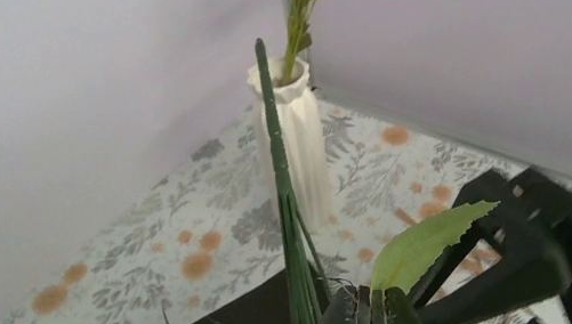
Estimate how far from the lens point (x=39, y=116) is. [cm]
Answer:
61.1 centimeters
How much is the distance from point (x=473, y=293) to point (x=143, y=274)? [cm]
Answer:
56.6 centimeters
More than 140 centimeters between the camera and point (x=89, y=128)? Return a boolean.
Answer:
false
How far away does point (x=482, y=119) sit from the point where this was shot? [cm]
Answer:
79.7 centimeters
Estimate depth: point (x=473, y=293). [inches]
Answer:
7.3 inches
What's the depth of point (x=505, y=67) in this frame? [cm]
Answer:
71.3 centimeters
